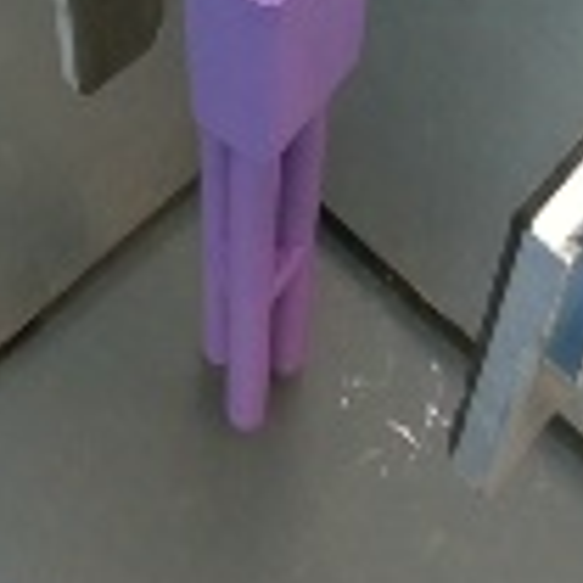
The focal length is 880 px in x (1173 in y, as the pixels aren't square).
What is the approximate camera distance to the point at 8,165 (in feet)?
1.14

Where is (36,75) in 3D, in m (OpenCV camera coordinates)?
(-0.103, -0.065, 0.353)

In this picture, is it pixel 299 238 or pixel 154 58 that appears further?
pixel 154 58

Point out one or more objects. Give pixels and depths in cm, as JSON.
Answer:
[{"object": "upright light-purple plastic three-pronged peg", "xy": [271, 131], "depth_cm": 24.6}]

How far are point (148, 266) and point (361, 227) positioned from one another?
9.2 cm

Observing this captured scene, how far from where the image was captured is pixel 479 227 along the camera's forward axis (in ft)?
1.18

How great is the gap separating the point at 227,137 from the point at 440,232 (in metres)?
0.14

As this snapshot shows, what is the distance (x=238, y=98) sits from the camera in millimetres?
245

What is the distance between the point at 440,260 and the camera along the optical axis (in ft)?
1.19

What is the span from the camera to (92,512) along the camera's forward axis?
1.037 feet

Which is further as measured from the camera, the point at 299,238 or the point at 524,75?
the point at 524,75

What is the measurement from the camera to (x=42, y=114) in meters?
0.35

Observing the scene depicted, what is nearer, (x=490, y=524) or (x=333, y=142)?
(x=490, y=524)

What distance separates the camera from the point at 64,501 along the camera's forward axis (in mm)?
318

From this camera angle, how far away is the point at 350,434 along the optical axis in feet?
1.12

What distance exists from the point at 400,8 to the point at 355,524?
165mm

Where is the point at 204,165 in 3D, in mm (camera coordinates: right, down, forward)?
(-29, -31, 294)

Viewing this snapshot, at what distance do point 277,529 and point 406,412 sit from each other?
0.07m
